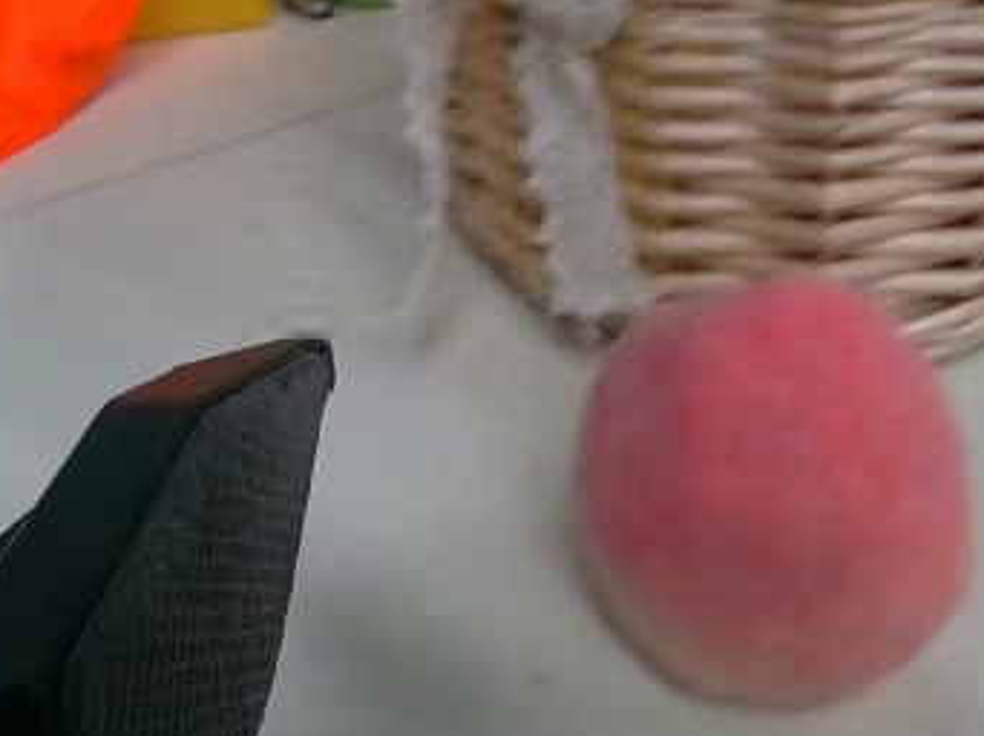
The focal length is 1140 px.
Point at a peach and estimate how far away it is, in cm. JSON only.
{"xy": [775, 487], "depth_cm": 16.1}
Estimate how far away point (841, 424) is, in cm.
16.2
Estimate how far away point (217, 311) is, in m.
0.285
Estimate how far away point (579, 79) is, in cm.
22.0
